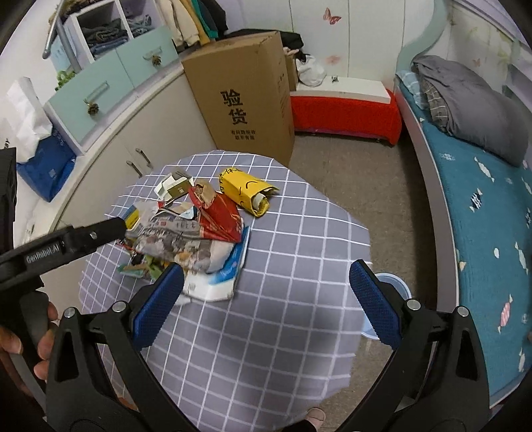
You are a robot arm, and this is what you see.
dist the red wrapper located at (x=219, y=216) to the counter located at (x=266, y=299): 0.127 m
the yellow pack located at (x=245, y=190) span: 0.096 m
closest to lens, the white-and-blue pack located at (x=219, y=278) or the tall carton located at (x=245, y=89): The white-and-blue pack
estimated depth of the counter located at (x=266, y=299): 0.257 m
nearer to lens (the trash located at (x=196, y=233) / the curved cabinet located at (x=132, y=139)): The trash
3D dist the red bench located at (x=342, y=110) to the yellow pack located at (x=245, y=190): 1.171 m
